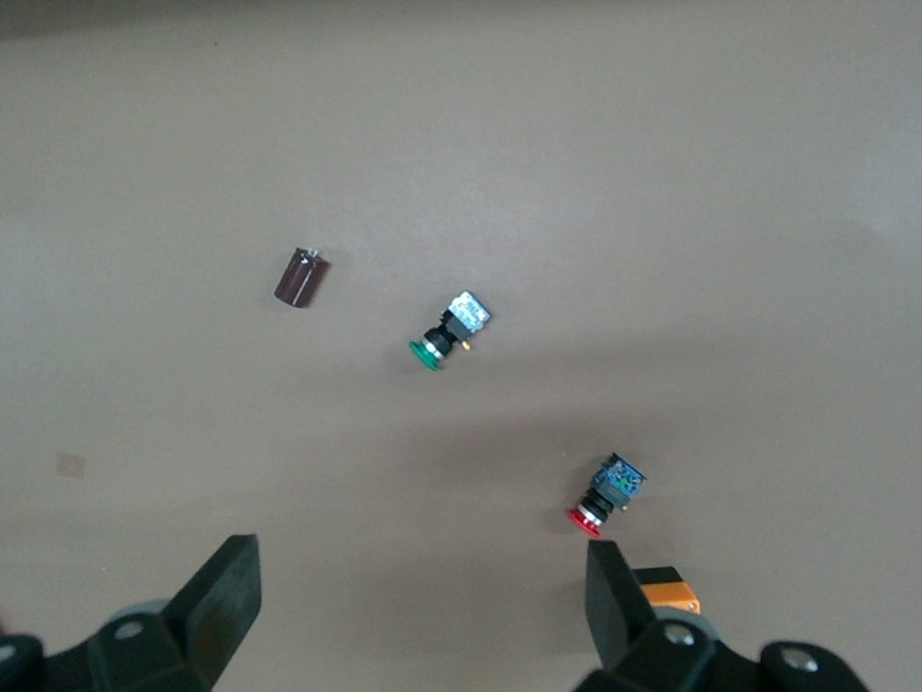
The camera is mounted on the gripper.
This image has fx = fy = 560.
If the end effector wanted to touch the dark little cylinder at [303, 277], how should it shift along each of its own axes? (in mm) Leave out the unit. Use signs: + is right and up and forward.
-137, 84, 373
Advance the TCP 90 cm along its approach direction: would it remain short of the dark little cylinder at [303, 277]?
no
